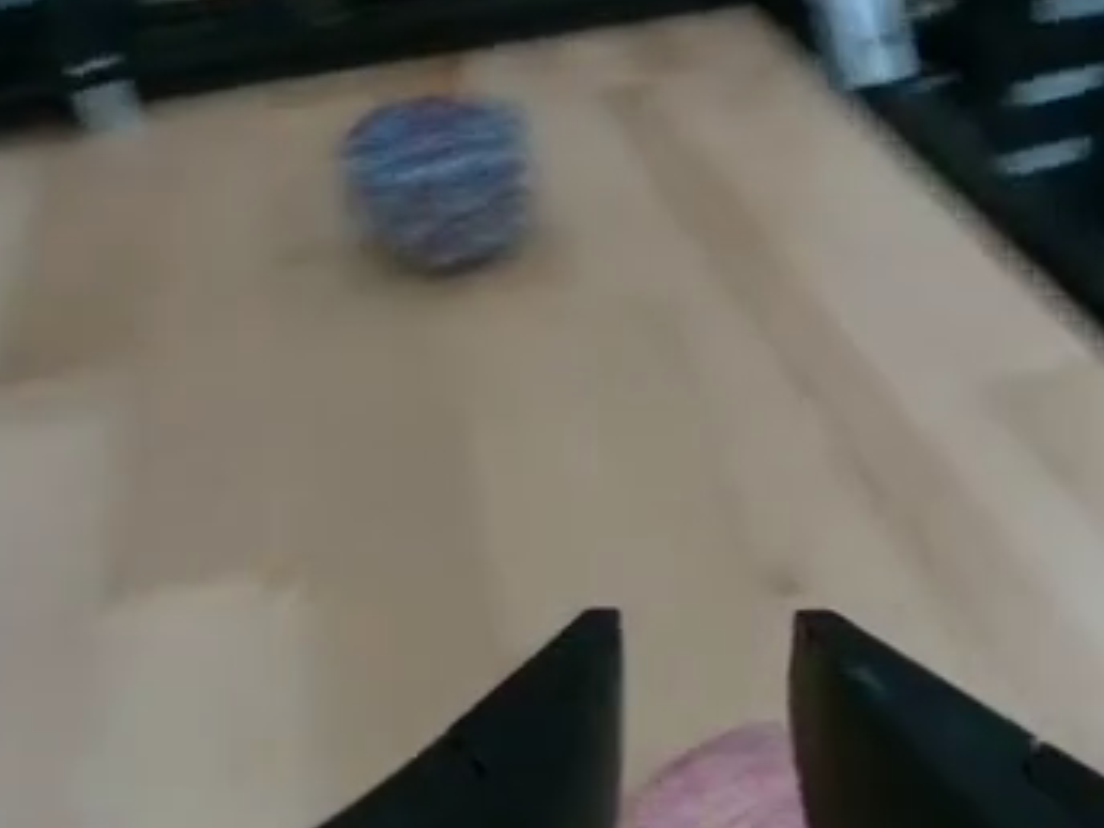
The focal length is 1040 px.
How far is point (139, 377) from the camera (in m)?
0.324
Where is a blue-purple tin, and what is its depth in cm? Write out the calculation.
Location: (441, 181)
Endpoints: (345, 187), (534, 187)
Size in the image = 534 - 345 = 189 px
Actual size ≈ 6.3 cm
Depth = focal length * actual size / size in the image = 1040 * 6.3 / 189 = 34.7 cm
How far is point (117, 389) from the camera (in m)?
0.319
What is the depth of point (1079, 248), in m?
0.341
